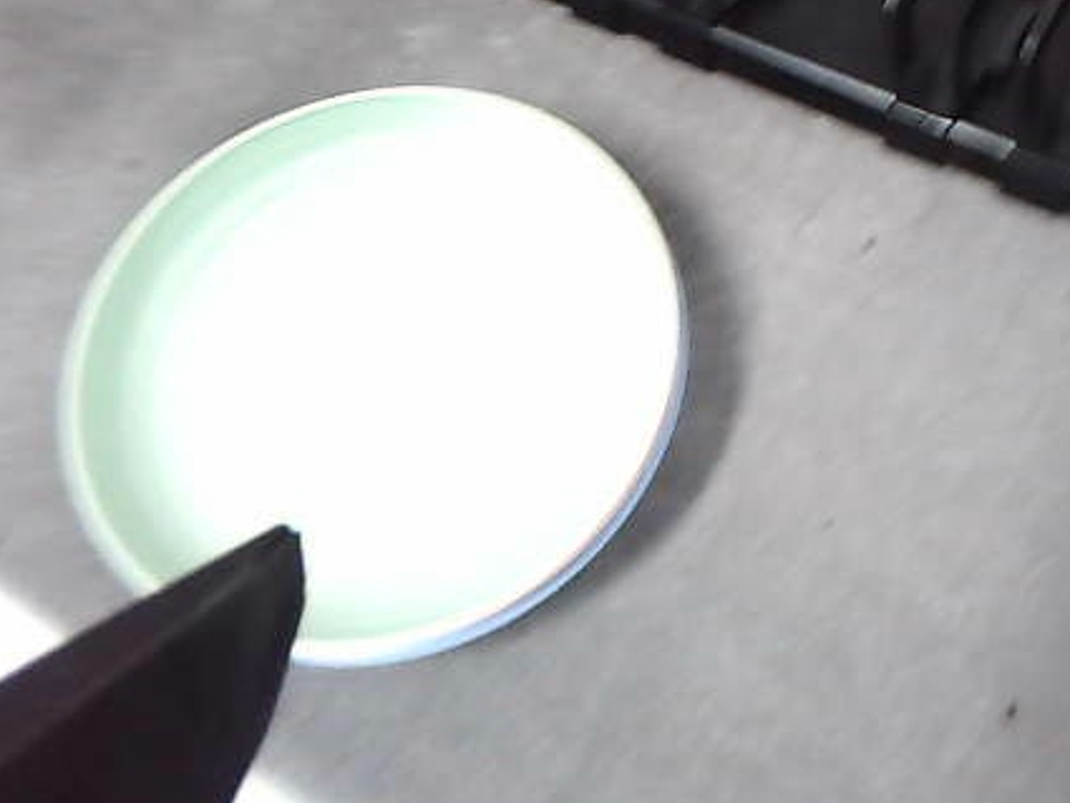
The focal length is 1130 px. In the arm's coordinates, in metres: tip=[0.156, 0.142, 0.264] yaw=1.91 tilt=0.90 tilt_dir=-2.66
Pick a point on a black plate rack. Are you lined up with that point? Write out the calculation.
Black plate rack: at (1025, 49)
Going straight down, the gripper lands at: (836, 795)
Gap right in the image ~ 0.074 m
Gap up in the image ~ 0.206 m
Image right, in the arm's axes = (cos(yaw), sin(yaw)) = (cos(1.91), sin(1.91)) = (-0.333, 0.943)
Image up, in the arm's axes = (-sin(yaw), cos(yaw)) = (-0.943, -0.333)
Move = gap right * image right + gap up * image up = 0.074 * (-0.333, 0.943) + 0.206 * (-0.943, -0.333) = (-0.219, 0.001) m
Target = tip + move = (0.156, 0.142) + (-0.219, 0.001) = (-0.063, 0.143) m
Distance to move = sqrt((-0.219)**2 + 0.001**2) = 0.219 m
Lined up (within 0.02 m)? 0.219 >= 0.02, so no
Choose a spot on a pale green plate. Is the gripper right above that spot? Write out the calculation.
Pale green plate: at (383, 333)
Going straight down, the gripper lands at: (836, 795)
Gap right in the image ~ -0.153 m
Gap up in the image ~ 0.150 m
Image right, in the arm's axes = (cos(yaw), sin(yaw)) = (cos(1.91), sin(1.91)) = (-0.333, 0.943)
Image up, in the arm's axes = (-sin(yaw), cos(yaw)) = (-0.943, -0.333)
Move = gap right * image right + gap up * image up = -0.153 * (-0.333, 0.943) + 0.150 * (-0.943, -0.333) = (-0.091, -0.194) m
Target = tip + move = (0.156, 0.142) + (-0.091, -0.194) = (0.065, -0.052) m
Distance to move = sqrt((-0.091)**2 + (-0.194)**2) = 0.214 m
Lined up (within 0.02 m)? 0.214 >= 0.02, so no
